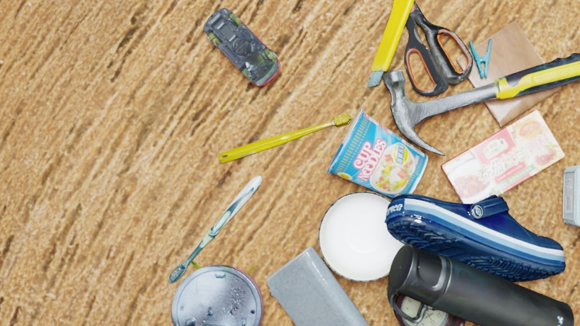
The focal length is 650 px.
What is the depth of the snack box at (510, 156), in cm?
88.7
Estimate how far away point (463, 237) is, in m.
0.786
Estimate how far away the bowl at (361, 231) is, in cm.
86.5
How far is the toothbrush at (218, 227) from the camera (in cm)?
89.1
